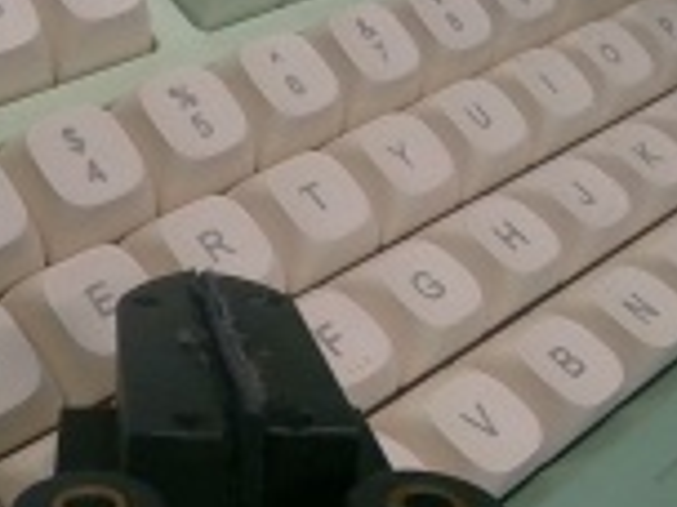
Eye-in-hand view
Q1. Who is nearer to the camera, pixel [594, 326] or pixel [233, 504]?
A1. pixel [233, 504]

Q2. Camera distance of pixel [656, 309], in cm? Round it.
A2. 15 cm

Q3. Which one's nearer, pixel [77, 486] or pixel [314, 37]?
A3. pixel [77, 486]

